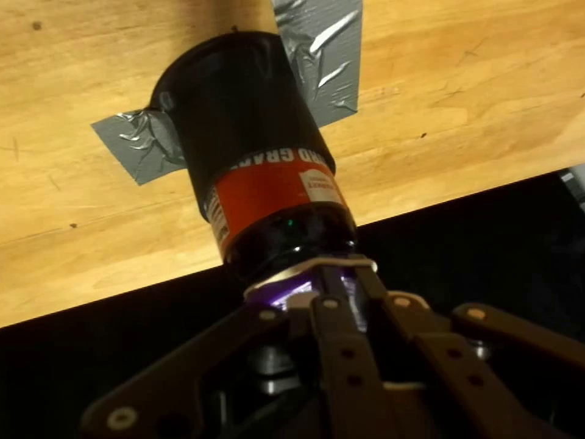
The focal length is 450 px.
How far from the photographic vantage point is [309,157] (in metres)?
0.223

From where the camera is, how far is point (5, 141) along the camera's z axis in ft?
0.783

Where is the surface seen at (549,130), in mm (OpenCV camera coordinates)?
(256, -89, 468)

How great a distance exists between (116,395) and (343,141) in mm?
299

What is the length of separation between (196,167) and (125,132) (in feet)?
0.227

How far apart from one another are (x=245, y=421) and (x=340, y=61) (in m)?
0.228

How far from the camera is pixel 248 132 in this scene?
21.7 cm

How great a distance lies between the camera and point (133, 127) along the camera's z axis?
0.263 meters

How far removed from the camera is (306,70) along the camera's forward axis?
0.275 meters

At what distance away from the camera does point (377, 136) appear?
0.372m

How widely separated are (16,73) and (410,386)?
219mm

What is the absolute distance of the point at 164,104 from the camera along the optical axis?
9.71 inches

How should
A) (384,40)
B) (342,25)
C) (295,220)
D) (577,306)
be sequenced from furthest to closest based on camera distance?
(577,306) → (384,40) → (342,25) → (295,220)

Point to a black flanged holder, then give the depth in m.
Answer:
(240,98), 0.225 m

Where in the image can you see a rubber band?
[295,267]

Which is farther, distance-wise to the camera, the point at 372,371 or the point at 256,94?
the point at 256,94

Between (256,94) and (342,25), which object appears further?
(342,25)

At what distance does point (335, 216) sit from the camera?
0.690 feet

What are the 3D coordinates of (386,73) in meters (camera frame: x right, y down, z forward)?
(0.063, -0.098, 0.307)

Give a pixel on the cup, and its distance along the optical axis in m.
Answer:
(284, 191), 0.203 m
